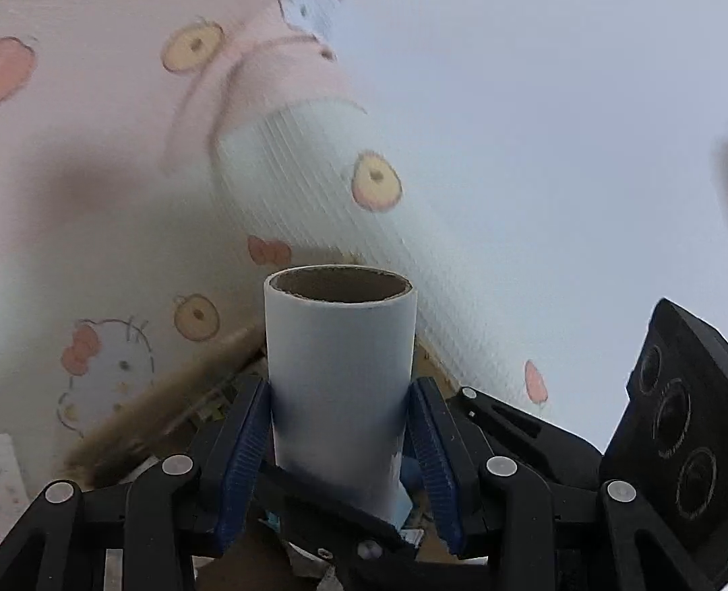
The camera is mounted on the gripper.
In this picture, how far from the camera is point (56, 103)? 28.8 cm
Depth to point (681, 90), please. 35.7 cm
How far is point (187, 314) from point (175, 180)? 16.6 cm
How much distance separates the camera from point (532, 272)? 46.5 cm
